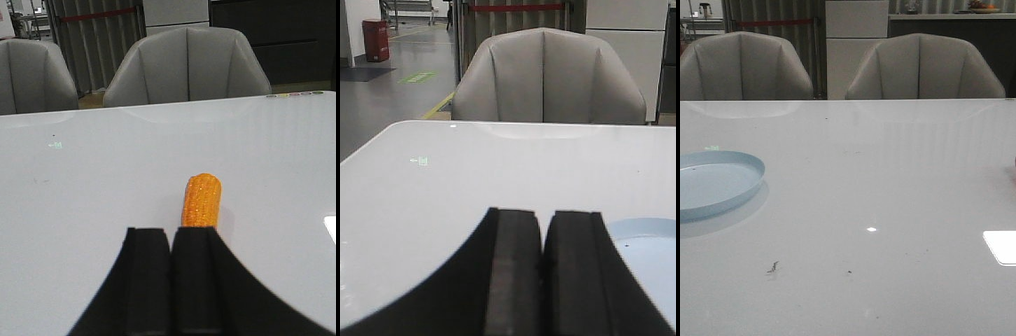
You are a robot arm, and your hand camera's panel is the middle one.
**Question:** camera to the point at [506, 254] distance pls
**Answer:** 9.5 centimetres.

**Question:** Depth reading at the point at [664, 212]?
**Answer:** 54.7 centimetres.

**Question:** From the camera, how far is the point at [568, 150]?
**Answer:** 77.4 centimetres.

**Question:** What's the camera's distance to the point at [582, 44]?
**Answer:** 113.9 centimetres.

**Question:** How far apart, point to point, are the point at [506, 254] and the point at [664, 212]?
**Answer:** 49.5 centimetres.

